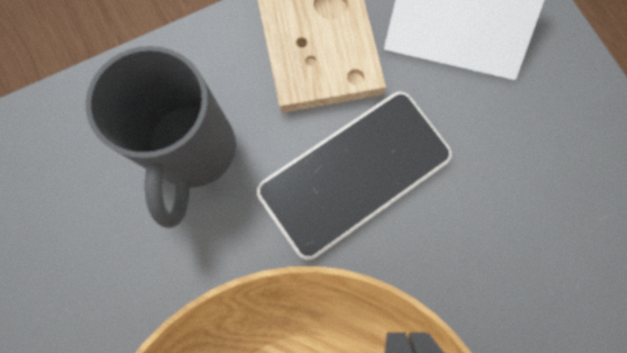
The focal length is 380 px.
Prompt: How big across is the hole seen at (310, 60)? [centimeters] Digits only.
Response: 0.9

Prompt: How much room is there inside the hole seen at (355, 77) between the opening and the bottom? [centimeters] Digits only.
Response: 0.7

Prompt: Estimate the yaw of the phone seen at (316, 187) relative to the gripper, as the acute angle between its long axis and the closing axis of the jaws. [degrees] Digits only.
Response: 36

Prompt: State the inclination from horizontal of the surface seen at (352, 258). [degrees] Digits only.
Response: 0

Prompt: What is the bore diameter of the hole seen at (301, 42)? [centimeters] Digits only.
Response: 1.0

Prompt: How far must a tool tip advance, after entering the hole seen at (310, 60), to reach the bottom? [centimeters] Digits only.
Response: 0.5

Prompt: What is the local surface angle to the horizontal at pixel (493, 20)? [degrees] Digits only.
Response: 29

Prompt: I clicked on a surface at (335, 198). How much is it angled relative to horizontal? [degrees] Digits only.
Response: 0

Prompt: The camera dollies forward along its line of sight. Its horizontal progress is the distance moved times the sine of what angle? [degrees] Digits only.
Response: 14

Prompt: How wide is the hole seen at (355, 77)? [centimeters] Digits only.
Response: 1.5

